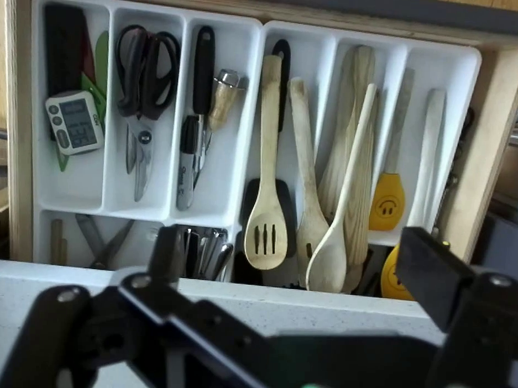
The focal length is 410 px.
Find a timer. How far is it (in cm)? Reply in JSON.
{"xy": [74, 122], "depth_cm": 55.2}
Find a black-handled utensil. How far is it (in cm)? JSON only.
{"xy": [204, 72], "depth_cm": 52.7}
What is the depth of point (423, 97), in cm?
56.7
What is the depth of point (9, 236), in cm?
54.6
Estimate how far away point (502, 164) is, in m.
0.576
